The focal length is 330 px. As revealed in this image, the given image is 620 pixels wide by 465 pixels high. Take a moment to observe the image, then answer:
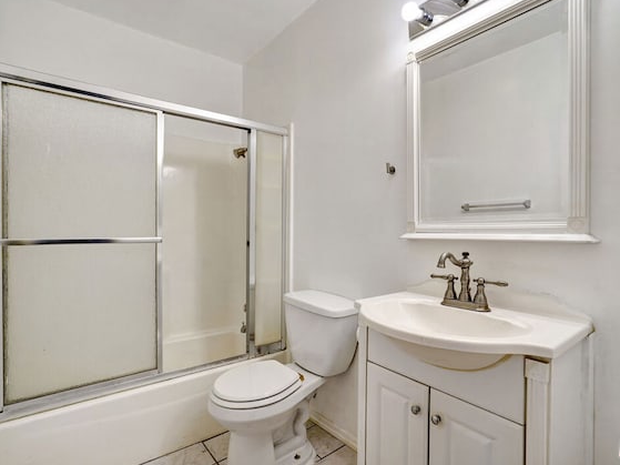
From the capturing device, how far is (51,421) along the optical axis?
1413 millimetres

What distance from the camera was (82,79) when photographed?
81.2 inches

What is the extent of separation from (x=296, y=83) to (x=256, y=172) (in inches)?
24.0

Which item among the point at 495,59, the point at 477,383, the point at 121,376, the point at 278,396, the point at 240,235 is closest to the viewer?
the point at 477,383

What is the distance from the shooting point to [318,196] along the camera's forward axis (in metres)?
1.88

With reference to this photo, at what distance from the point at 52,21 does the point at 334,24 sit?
1641 millimetres

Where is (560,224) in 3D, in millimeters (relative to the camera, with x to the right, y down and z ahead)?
(733, -23, 948)

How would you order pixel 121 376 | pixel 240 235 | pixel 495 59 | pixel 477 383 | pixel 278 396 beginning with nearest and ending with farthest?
pixel 477 383 < pixel 495 59 < pixel 278 396 < pixel 121 376 < pixel 240 235

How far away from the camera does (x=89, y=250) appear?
1.55 metres

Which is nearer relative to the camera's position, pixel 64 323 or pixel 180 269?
pixel 64 323

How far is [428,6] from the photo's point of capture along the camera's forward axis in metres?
1.24

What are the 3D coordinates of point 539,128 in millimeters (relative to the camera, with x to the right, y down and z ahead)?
(709, -322, 1002)

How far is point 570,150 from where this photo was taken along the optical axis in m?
0.93

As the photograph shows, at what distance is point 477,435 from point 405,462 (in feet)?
0.91

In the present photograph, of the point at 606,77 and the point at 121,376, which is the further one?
the point at 121,376

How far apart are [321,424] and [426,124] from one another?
5.44 ft

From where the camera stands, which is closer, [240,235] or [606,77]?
[606,77]

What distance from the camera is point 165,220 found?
238 centimetres

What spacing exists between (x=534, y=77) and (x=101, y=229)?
1.82 m

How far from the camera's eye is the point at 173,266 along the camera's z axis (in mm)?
2410

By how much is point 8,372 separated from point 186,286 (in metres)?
1.13

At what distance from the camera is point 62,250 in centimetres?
149

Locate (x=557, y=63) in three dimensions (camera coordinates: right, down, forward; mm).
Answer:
(735, -500, 961)
